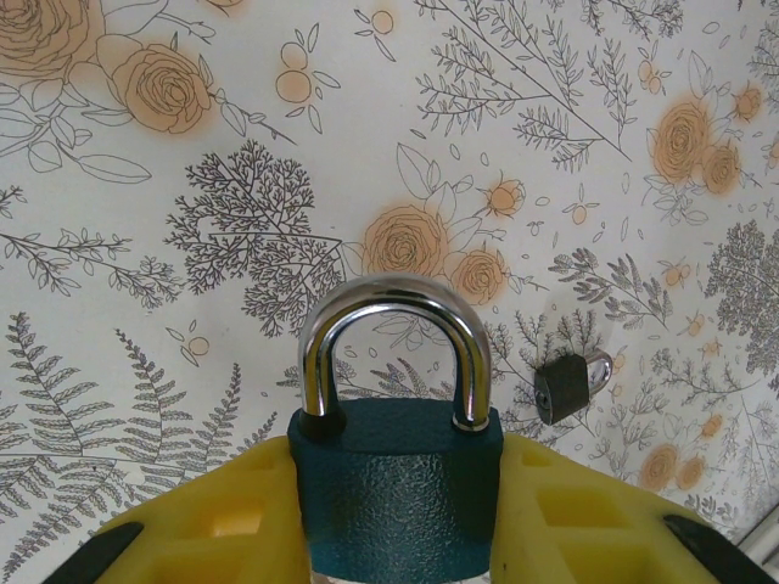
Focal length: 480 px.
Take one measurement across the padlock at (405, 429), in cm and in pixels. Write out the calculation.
Real size ≈ 3.8 cm
Edge pixels: (289, 429), (500, 429)
Size in pixels = 500 - 289 = 211 px
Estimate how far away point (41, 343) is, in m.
0.158
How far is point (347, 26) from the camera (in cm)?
17.2
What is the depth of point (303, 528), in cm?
8.2
